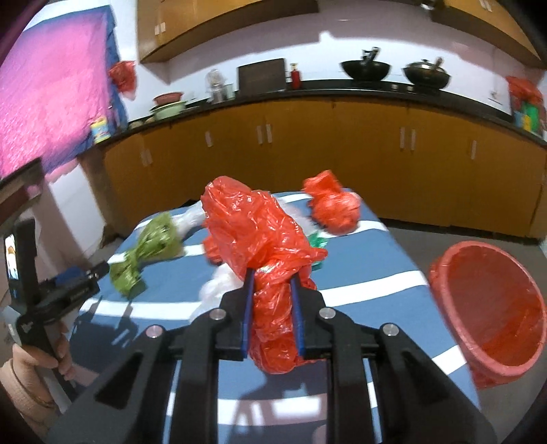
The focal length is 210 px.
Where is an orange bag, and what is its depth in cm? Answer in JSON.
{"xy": [335, 207], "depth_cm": 32.3}
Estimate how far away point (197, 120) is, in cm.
120.7
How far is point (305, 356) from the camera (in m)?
0.07
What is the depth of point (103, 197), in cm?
116.2
